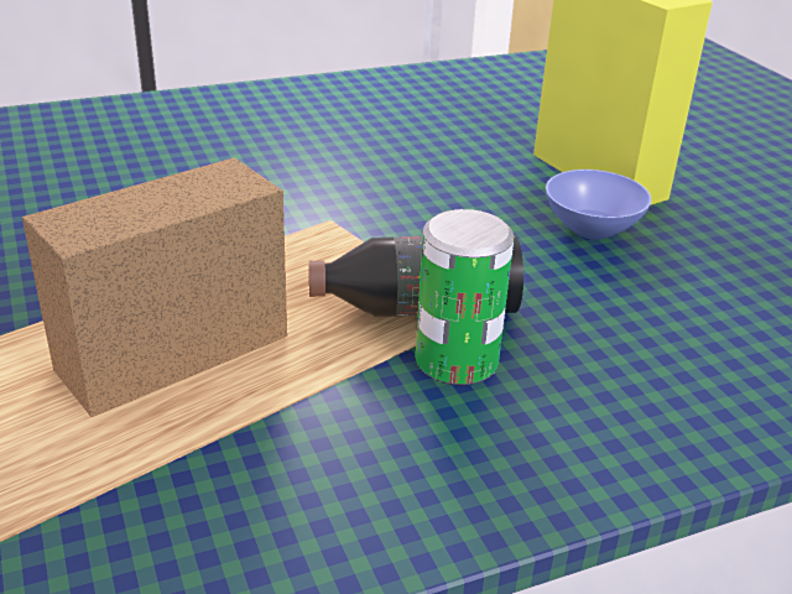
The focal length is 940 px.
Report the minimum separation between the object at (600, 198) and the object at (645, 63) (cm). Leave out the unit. 1
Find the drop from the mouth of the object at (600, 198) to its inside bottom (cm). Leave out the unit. 3
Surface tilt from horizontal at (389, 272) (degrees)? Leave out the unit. 52
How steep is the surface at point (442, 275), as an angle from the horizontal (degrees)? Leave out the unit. 90
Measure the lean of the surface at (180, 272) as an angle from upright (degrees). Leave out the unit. 0
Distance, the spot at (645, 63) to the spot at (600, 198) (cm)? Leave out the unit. 14
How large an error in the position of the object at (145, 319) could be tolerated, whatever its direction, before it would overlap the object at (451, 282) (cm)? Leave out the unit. 11
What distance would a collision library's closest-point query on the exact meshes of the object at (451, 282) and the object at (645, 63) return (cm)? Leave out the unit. 29
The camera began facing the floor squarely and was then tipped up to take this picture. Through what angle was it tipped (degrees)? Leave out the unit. 57
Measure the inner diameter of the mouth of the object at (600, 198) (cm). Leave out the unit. 10
